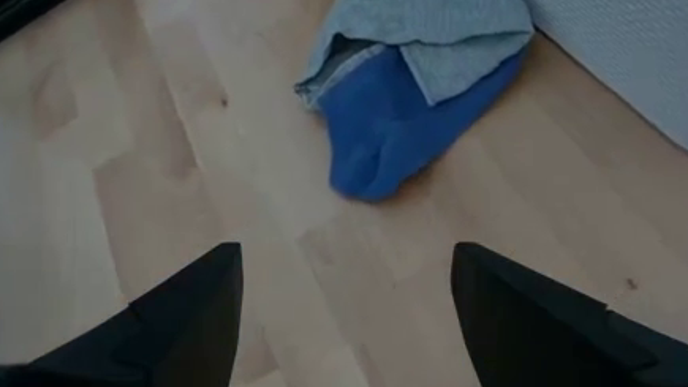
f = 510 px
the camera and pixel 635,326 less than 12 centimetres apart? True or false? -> true
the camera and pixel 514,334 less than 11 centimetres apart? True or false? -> true
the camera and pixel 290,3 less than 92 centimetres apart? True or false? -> true
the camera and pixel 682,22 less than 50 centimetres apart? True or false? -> true
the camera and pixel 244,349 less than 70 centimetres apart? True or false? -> true
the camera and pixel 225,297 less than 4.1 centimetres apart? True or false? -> false
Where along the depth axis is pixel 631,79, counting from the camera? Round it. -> 30 centimetres
